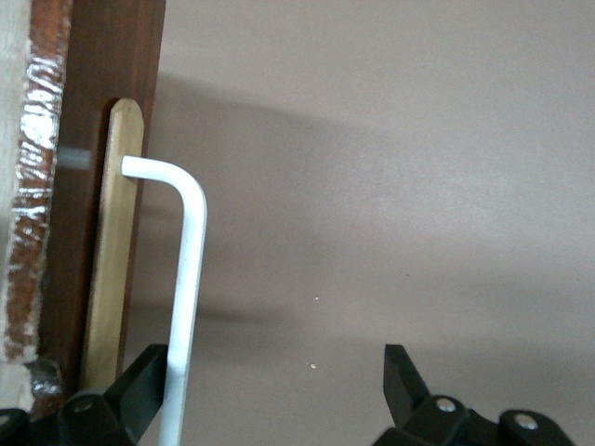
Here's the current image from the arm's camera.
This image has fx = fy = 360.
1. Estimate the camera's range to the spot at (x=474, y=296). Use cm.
28.8 cm
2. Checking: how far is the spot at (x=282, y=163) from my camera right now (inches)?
11.2 in
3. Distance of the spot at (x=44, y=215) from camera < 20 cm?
Yes
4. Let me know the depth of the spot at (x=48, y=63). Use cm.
9.7 cm
